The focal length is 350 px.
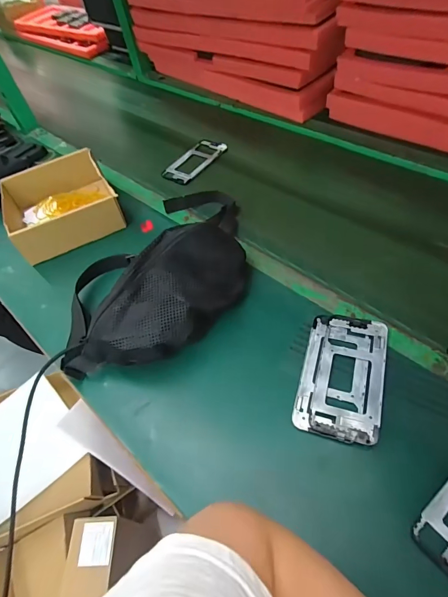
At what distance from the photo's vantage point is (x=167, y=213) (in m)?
0.665

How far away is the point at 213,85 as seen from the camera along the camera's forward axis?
93.3cm

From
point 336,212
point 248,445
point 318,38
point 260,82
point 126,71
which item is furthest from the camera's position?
point 126,71

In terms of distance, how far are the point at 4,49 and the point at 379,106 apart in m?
1.774

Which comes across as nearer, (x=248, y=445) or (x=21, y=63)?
(x=248, y=445)

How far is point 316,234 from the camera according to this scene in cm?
60.2

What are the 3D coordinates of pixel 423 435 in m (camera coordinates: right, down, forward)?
(0.215, 0.148, 0.375)

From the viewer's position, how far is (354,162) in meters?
0.693

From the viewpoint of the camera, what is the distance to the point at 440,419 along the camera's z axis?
383 millimetres

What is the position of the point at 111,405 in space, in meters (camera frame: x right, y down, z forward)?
(-0.145, 0.138, 0.451)

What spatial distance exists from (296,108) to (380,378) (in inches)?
24.99

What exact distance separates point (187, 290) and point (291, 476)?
25.4 centimetres

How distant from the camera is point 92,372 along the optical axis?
47.8 centimetres

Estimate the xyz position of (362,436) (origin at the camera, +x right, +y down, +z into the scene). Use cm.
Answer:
(15.0, 15.0, 37.9)

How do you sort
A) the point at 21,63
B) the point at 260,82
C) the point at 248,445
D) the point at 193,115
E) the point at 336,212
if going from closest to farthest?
the point at 248,445 < the point at 336,212 < the point at 260,82 < the point at 193,115 < the point at 21,63

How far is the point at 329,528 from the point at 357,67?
790 mm

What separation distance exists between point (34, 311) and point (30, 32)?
4.784ft

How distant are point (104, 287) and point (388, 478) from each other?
1.577 feet

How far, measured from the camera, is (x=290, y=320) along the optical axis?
0.488 meters

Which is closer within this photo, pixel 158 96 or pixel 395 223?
pixel 395 223

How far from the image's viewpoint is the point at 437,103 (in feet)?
2.243

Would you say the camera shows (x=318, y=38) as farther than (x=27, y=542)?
No

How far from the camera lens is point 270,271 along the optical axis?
551mm
